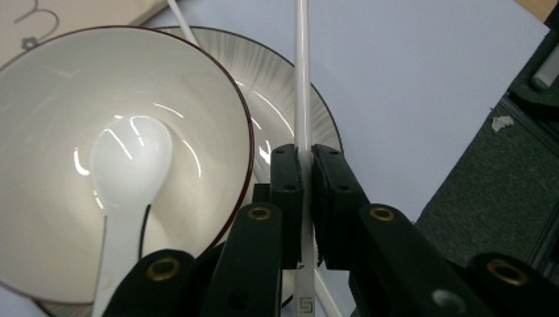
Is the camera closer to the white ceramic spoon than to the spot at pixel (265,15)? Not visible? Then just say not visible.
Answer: yes
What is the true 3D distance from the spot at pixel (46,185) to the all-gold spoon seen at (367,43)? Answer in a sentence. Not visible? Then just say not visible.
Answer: not visible
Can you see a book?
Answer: no
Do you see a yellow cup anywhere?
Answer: no
